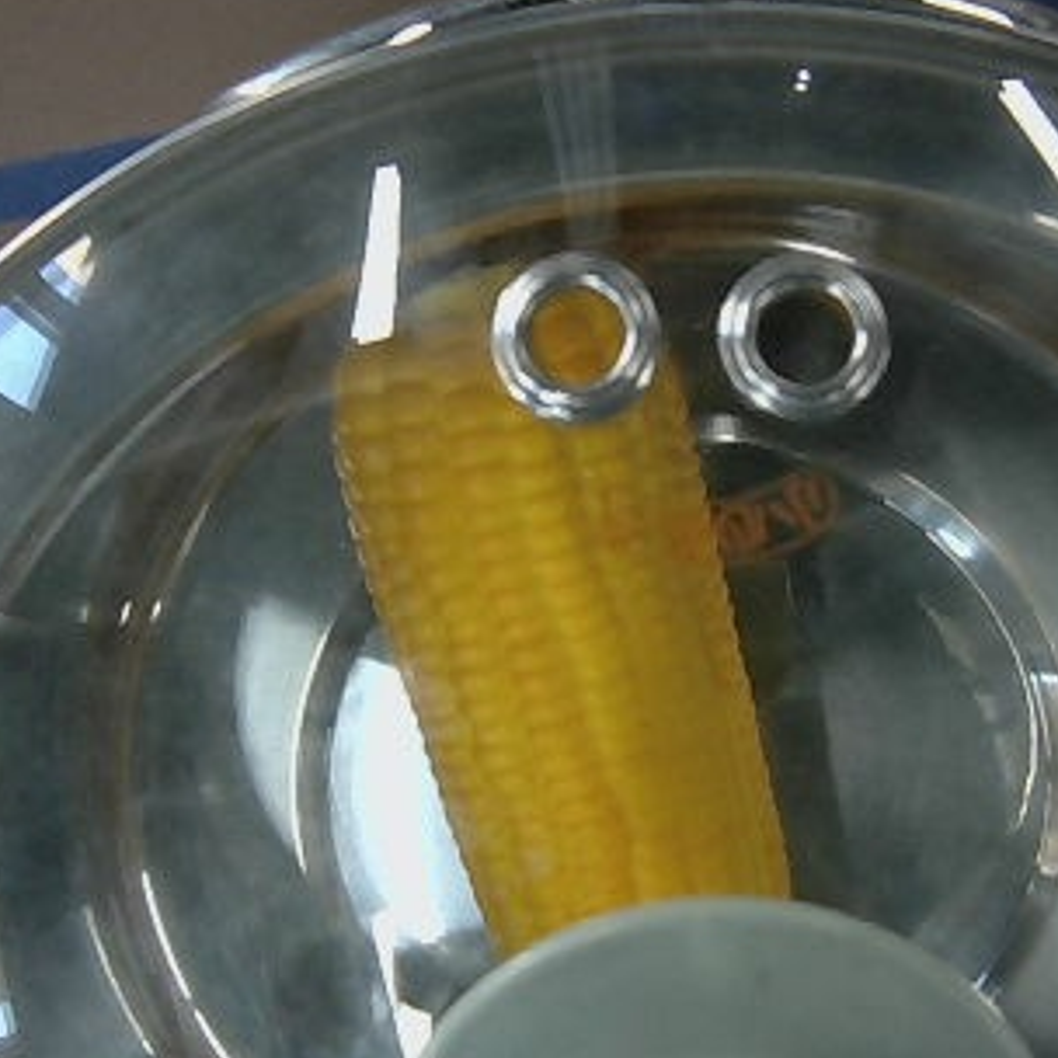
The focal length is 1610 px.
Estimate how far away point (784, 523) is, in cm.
27.3
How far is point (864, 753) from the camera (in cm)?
28.4
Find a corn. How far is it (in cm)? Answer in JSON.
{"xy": [537, 555], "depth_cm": 21.4}
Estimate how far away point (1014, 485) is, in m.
0.26
